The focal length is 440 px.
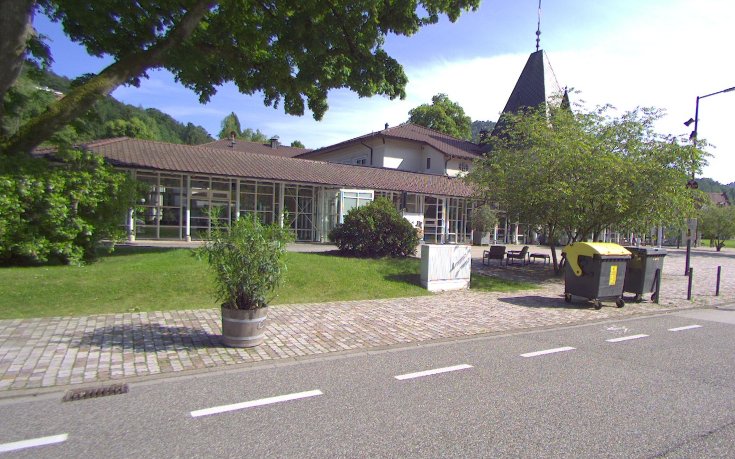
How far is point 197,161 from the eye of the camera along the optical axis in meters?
22.6

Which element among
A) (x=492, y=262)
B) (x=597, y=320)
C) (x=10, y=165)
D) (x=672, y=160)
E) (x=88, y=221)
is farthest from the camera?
(x=492, y=262)

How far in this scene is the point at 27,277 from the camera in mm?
8238

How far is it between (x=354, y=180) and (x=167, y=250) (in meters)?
15.2

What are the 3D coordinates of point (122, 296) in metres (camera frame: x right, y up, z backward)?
(-4.33, -1.14, -8.06)

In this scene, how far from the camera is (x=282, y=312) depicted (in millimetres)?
7600

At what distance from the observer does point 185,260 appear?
10.3m

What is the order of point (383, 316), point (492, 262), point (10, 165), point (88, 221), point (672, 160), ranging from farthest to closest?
point (492, 262) > point (672, 160) > point (10, 165) > point (88, 221) > point (383, 316)

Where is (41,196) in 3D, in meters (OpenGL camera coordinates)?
(-7.21, 0.70, -10.27)

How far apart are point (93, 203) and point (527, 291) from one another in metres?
10.6

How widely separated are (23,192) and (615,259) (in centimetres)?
1319

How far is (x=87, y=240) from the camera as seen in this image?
10739 millimetres

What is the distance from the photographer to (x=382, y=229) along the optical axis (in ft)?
47.9

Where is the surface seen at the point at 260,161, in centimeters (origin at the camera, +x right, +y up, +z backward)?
(-606, 371, -2564)

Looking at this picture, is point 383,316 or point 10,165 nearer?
point 383,316

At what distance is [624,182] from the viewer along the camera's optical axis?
13.8m

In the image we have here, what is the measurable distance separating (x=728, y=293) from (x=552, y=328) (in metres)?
9.04

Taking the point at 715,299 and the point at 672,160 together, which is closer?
the point at 715,299

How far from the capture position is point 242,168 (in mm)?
23142

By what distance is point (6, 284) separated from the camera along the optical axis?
308 inches

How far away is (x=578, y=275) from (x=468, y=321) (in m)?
3.90

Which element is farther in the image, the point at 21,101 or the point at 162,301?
the point at 21,101

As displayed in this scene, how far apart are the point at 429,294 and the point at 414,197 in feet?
66.5
